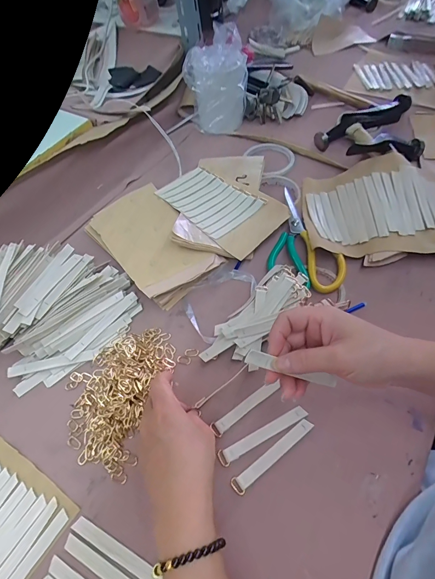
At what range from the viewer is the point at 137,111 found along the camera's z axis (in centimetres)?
60.4

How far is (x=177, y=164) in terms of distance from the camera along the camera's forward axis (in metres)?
0.60

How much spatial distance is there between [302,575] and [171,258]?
1.254 ft

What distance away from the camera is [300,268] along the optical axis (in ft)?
1.52

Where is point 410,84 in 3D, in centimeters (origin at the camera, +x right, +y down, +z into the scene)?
(40.8, -43.6, 69.2)

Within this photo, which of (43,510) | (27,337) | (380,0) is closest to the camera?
(43,510)

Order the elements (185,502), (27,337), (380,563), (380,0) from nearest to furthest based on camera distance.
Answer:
(185,502), (380,563), (27,337), (380,0)

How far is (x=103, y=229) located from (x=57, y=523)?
1.244 feet

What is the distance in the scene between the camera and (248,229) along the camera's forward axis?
49.3cm

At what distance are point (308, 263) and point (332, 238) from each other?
5.3 centimetres

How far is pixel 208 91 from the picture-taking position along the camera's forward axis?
58.7 centimetres

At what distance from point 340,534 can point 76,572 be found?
0.25 m

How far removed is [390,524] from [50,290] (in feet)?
1.50

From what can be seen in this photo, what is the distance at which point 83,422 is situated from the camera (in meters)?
0.38

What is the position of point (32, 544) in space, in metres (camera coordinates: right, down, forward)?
(-0.183, 0.252, 0.323)

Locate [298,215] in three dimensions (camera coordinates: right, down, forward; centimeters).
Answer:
(12.6, -11.5, 50.5)

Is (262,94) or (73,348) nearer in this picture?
(73,348)

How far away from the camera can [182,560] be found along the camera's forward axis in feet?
0.77

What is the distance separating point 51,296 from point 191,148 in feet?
1.28

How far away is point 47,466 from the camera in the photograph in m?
0.36

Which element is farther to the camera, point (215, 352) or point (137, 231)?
point (137, 231)

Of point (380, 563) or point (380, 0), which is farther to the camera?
point (380, 0)

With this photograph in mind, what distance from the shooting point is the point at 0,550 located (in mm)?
321
